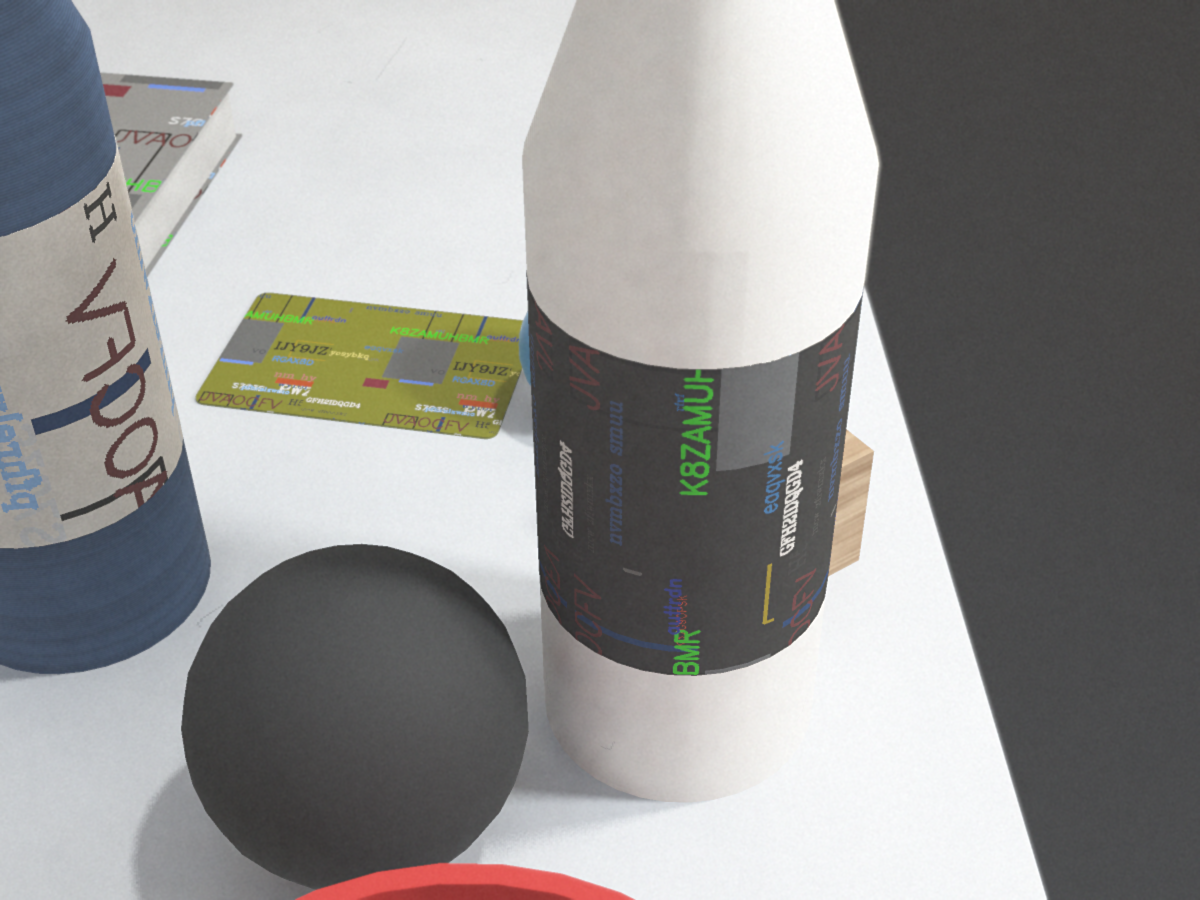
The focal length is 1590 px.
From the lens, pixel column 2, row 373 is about 310 mm away.
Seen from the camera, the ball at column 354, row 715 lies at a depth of 279 mm.
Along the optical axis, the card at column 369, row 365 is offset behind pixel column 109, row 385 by 124 mm.
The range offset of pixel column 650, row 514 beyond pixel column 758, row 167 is 41 mm.
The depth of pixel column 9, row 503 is 330 mm.
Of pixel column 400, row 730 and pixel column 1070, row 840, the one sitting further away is pixel column 1070, row 840.
